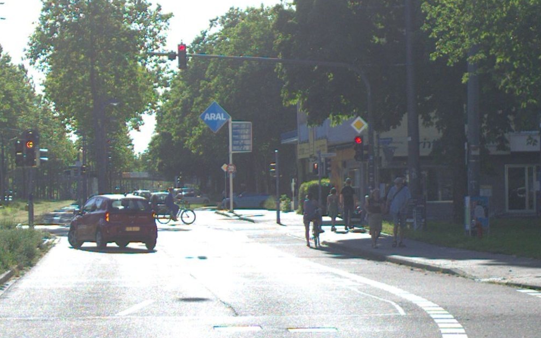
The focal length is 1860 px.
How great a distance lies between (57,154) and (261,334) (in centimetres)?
3917

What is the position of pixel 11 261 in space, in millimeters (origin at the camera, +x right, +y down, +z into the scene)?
(-4610, 1637, 32986)

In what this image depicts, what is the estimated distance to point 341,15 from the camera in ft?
200

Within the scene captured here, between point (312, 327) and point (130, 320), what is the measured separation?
254 centimetres

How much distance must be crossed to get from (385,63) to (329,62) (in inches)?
77.4

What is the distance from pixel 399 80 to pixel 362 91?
1649 mm

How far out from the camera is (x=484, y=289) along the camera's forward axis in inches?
1131

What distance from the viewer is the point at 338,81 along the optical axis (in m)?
60.9

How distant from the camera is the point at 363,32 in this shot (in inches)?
2414

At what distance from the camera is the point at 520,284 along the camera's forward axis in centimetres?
3016

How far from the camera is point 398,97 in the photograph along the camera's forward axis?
61451 millimetres

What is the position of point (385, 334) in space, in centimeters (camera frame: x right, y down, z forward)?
(121, 173, 1952)

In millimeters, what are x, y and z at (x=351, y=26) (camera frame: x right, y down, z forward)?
(2603, -4552, 60323)

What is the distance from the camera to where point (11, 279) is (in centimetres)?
3033

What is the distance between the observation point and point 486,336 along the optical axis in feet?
64.1

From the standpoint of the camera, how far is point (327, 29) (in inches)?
2427

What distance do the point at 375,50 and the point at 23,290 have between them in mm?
33202
